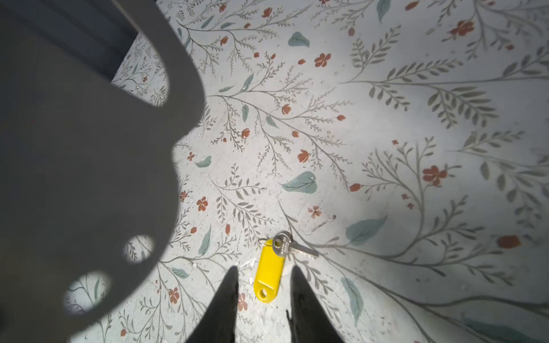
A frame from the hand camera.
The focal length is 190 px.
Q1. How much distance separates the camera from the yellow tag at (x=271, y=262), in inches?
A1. 6.7 in.

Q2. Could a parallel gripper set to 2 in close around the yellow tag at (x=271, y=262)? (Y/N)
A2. Y.

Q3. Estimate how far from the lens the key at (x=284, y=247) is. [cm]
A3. 16.7 cm.

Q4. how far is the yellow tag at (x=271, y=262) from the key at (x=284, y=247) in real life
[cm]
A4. 1.8 cm.

